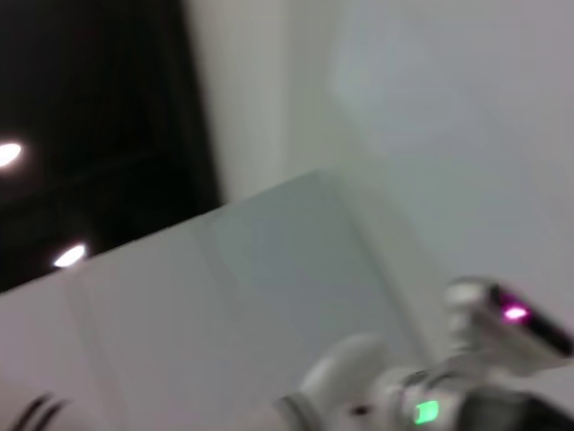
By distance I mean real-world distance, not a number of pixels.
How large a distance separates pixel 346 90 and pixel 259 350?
73.7cm

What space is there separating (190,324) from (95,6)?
2.66 meters

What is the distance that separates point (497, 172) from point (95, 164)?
4332 mm

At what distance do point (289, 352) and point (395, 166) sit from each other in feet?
2.22

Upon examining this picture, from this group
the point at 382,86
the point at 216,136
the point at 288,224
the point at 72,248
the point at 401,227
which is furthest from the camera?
the point at 72,248

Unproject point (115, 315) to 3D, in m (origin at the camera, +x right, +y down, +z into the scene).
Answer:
(-0.452, 0.264, 1.671)

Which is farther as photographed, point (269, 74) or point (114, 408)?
point (269, 74)

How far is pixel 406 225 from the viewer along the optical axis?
4.450 feet

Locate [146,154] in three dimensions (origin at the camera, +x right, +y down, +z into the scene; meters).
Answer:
(-1.100, -0.477, 4.932)

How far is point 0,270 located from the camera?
506.8cm

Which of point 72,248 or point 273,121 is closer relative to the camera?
point 273,121

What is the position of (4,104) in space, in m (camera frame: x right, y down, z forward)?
(-1.757, -0.689, 3.989)

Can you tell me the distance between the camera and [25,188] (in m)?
4.59

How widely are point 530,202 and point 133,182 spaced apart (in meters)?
4.58

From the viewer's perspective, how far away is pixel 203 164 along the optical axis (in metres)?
4.28

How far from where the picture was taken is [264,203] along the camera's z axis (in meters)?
1.75

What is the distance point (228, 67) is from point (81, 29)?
166.2 centimetres

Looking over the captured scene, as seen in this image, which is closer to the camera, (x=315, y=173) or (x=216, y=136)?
(x=315, y=173)

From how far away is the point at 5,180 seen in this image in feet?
14.61

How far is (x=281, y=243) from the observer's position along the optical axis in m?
1.70

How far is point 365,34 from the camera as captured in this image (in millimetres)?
1041

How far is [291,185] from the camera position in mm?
1759

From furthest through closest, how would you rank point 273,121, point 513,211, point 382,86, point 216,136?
point 216,136
point 273,121
point 382,86
point 513,211
